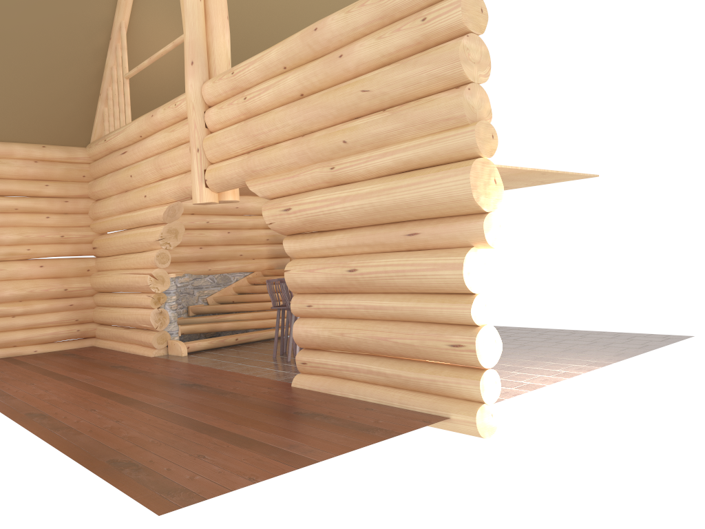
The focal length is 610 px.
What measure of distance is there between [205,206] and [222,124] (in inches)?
169

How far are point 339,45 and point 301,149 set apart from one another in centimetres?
131

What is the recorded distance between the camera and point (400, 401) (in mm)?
6393

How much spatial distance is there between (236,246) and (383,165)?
25.9 feet

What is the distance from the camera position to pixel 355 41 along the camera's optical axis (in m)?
6.95

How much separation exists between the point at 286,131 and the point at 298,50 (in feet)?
3.29

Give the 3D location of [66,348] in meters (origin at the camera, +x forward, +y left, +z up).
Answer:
(13.13, 6.15, -1.81)

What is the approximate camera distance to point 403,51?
21.0 ft

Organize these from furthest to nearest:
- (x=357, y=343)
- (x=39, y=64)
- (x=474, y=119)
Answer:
(x=39, y=64) → (x=357, y=343) → (x=474, y=119)

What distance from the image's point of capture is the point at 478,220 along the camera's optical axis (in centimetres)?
574

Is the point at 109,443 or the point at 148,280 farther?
the point at 148,280

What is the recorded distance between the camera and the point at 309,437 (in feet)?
18.0

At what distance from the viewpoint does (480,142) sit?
18.7 ft

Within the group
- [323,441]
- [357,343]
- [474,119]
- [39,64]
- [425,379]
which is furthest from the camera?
[39,64]

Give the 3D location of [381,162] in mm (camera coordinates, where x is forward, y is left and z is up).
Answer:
(6569, -315, 1100)

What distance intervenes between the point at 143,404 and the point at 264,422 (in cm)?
198

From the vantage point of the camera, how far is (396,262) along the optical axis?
6.43 m

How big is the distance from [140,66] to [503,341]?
8394mm

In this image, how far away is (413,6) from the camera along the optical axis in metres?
6.27

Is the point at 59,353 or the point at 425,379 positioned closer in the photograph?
the point at 425,379

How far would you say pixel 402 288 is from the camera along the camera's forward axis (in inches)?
254

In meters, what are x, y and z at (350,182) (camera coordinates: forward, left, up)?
(7.16, 0.03, 0.96)

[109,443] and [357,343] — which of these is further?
[357,343]
